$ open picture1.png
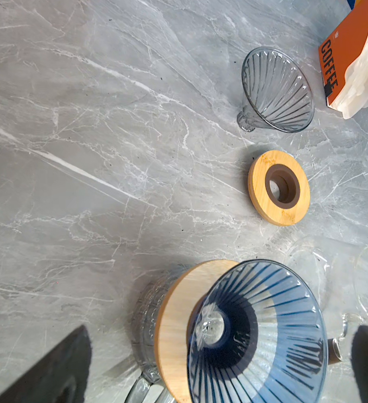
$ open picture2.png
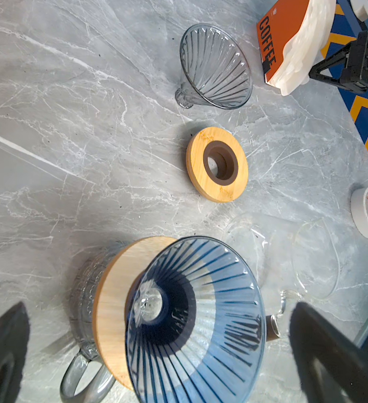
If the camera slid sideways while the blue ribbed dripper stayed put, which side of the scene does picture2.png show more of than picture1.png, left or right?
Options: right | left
right

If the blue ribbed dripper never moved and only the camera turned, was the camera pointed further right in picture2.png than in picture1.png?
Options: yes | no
yes

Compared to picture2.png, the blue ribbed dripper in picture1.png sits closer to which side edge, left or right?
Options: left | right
right

